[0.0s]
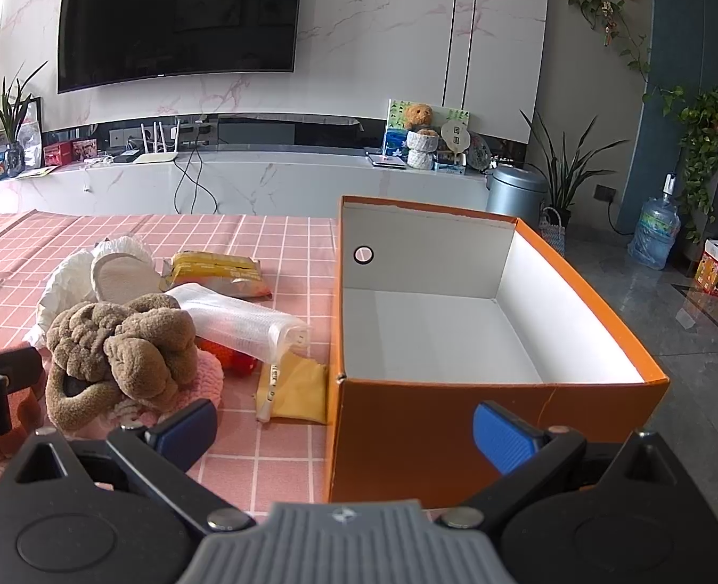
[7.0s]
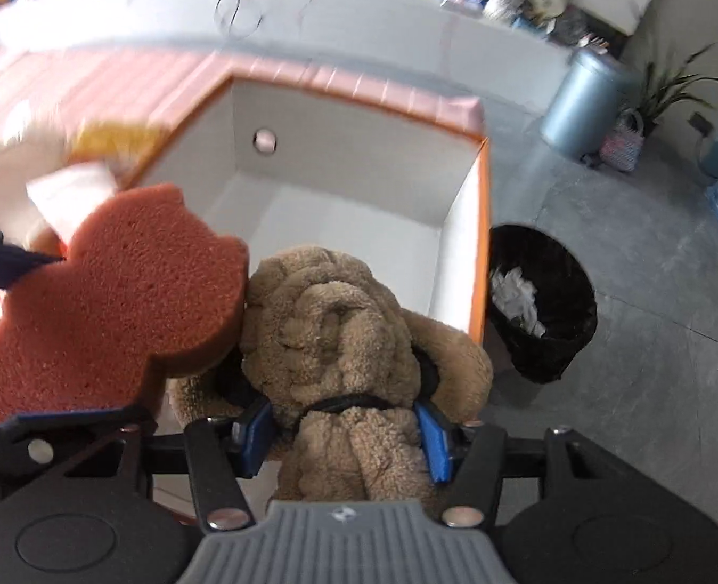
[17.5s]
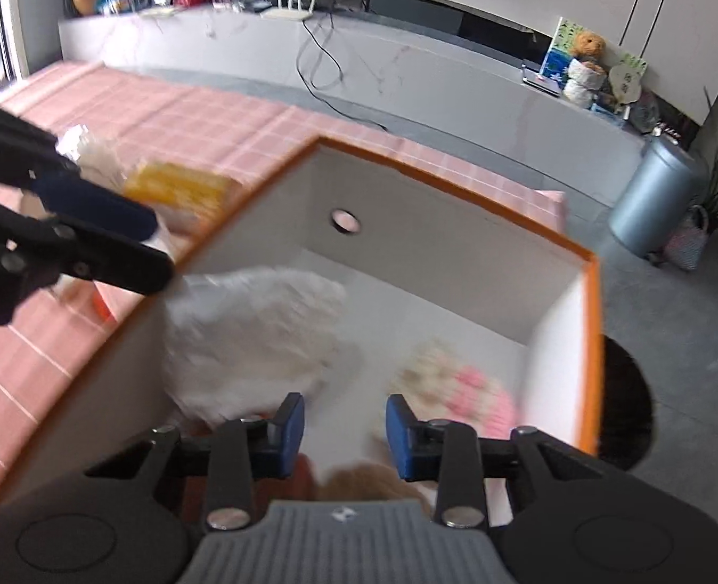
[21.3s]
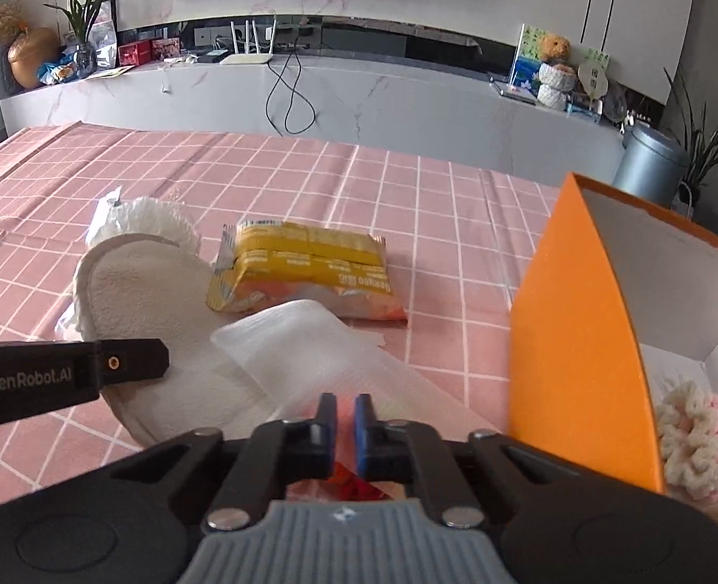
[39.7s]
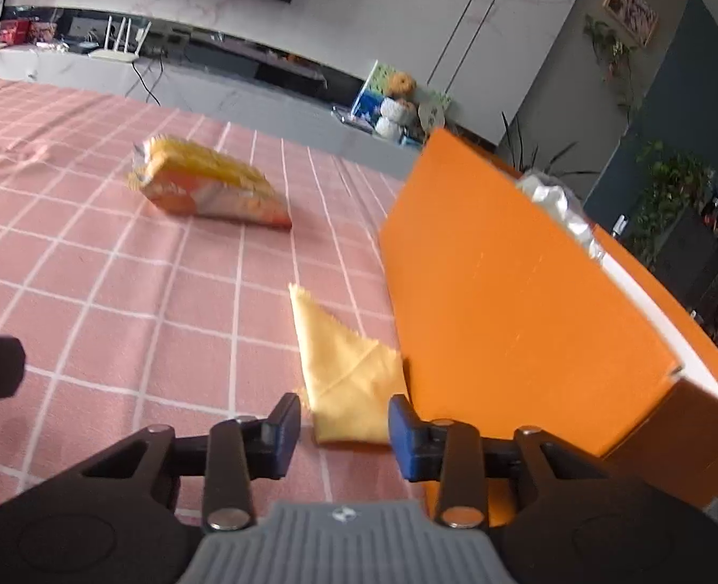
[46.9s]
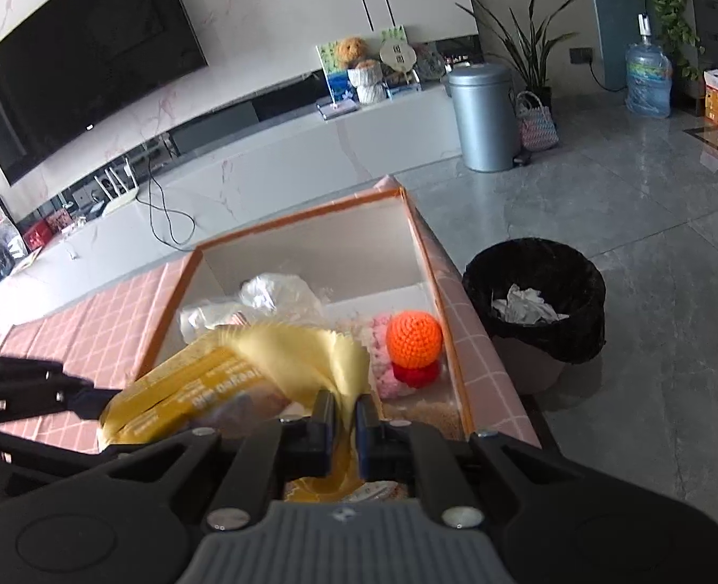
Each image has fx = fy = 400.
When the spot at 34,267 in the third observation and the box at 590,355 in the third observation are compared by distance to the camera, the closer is the spot at 34,267 in the third observation.
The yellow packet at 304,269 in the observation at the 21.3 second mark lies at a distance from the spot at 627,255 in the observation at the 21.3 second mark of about 20.9 centimeters.
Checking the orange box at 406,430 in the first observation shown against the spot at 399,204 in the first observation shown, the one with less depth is the orange box at 406,430 in the first observation shown.
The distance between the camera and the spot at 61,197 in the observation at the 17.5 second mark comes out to 11.6 centimeters.
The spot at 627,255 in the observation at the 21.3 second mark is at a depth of 21.7 centimeters.
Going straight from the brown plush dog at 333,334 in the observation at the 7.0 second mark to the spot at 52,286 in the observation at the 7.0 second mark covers 11.1 centimeters.
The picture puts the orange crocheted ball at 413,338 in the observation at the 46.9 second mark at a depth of 27.4 centimeters.
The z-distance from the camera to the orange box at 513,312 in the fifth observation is 15.2 centimeters.
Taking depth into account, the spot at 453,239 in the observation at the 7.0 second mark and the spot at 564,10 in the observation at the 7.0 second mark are 157.9 centimeters apart.
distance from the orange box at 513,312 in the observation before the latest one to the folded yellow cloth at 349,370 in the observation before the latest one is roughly 8.9 centimeters
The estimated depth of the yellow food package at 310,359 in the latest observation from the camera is 14.0 centimeters.
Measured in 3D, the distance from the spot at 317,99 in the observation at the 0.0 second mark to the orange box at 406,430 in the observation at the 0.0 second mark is 179.5 centimeters.
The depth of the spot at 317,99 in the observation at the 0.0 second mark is 168.3 centimeters.
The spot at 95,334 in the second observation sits 12.0 centimeters from the camera.
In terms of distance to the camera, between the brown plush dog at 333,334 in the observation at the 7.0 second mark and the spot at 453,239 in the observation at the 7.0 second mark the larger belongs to the spot at 453,239 in the observation at the 7.0 second mark.
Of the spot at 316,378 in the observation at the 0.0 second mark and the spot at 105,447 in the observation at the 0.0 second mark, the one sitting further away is the spot at 316,378 in the observation at the 0.0 second mark.
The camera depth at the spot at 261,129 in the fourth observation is 145.8 centimeters.
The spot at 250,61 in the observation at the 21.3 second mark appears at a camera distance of 130.3 centimeters.
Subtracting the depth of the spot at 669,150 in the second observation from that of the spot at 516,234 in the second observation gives -87.6 centimeters.
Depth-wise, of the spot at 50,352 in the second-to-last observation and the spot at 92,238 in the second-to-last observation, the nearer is the spot at 50,352 in the second-to-last observation.
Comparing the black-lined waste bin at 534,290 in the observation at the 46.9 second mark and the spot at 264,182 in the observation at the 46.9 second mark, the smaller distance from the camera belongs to the black-lined waste bin at 534,290 in the observation at the 46.9 second mark.
